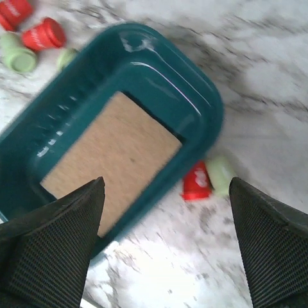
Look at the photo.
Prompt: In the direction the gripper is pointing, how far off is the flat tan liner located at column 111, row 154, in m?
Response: Roughly 0.113 m.

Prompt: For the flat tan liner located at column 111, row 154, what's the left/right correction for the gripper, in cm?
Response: Left by 6.6 cm.

